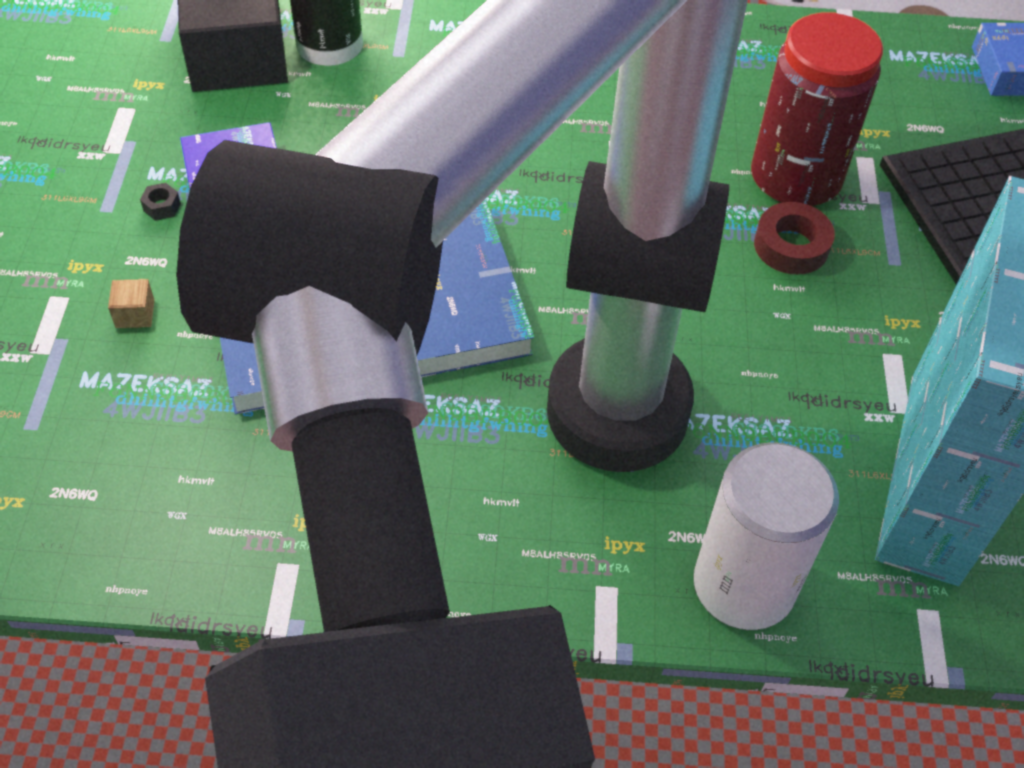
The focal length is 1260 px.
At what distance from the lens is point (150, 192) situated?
3.232ft

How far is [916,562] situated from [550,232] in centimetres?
37.2

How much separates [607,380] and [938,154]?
40.2cm

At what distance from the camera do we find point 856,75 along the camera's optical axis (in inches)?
35.57

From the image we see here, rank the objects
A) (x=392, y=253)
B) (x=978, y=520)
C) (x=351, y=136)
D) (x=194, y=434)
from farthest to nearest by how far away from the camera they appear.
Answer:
(x=194, y=434) > (x=978, y=520) > (x=351, y=136) > (x=392, y=253)

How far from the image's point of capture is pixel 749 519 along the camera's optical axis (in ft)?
2.309

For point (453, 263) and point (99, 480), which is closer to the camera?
point (99, 480)

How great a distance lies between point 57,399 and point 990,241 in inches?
24.57

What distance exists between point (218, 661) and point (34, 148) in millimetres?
750

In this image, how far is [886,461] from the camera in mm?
874

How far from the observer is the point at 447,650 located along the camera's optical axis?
1.395 feet

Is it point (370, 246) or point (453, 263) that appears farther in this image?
point (453, 263)

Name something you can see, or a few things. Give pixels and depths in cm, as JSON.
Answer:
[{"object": "cube", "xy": [131, 303], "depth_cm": 90.3}, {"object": "jar", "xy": [816, 108], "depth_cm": 92.5}]

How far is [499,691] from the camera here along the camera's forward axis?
43.1cm

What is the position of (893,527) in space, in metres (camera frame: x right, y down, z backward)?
(0.239, 0.090, -0.792)

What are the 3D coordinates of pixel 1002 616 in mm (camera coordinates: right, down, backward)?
(313, 148, -807)

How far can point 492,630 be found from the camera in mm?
439

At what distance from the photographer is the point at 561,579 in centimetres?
81.4
